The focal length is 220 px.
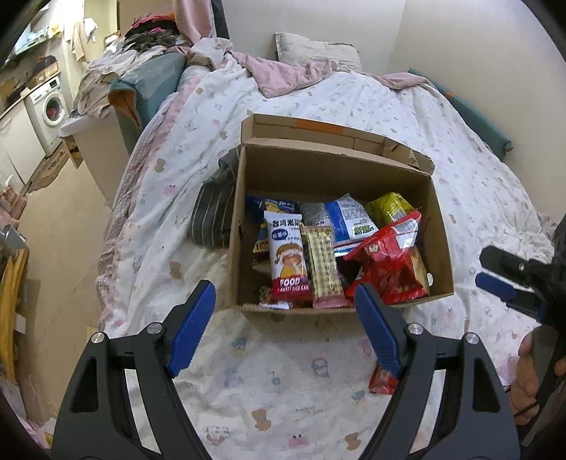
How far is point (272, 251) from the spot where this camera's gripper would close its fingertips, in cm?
10.0

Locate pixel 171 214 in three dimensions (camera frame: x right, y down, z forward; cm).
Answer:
(-18.6, -2.0, 32.6)

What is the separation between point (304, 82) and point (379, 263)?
2.578 feet

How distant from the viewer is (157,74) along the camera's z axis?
14.22 inches

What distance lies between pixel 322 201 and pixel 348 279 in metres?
0.144

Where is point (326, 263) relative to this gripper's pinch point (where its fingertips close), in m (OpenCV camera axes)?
(0.046, 0.005, 0.100)

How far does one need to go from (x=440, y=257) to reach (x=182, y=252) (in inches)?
14.86

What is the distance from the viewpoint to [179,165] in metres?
0.365

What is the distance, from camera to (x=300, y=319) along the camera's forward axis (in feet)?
0.860

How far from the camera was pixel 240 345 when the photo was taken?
22.9 cm

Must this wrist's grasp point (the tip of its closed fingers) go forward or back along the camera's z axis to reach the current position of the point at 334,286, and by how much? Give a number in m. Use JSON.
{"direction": "forward", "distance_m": 0.091}

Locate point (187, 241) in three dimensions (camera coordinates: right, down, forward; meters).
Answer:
(-0.148, 0.021, 0.311)

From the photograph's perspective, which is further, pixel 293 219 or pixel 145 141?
pixel 145 141

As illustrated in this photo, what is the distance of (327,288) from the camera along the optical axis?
220 mm

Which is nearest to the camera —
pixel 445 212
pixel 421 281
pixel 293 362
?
pixel 293 362

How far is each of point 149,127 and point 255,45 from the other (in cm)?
126.8

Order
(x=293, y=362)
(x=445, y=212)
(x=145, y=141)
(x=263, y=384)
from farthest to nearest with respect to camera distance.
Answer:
(x=445, y=212) → (x=145, y=141) → (x=293, y=362) → (x=263, y=384)

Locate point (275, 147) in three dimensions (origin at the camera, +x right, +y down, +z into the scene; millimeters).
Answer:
(-11, -94, 246)

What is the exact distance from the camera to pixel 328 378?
0.710 ft

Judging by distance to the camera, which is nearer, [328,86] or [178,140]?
[178,140]

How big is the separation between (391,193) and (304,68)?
2.609 feet

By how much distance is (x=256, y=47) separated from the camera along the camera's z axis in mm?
1105

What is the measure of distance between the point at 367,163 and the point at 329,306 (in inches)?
7.28

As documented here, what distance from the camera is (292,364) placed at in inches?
8.84

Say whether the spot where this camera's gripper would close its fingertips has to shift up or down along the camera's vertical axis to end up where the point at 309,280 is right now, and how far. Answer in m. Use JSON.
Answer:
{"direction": "down", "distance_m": 0.023}

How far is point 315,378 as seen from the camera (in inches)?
8.48
